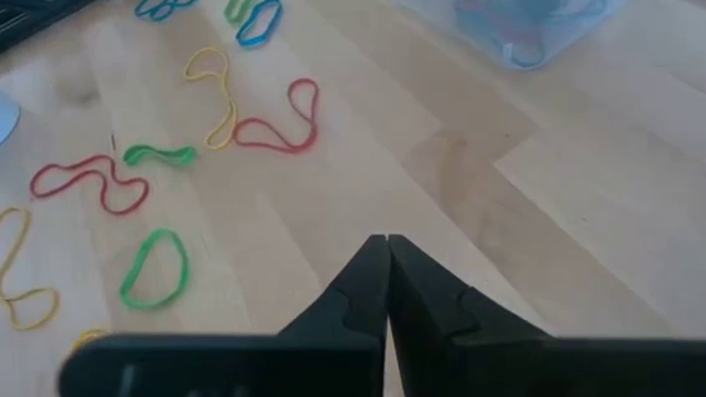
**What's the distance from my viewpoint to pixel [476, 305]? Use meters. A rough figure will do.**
0.07 m

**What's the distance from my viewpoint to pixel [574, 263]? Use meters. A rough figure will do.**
0.24 m

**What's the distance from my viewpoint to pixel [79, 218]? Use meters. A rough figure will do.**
0.34 m

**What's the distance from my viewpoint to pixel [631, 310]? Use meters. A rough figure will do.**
0.22 m

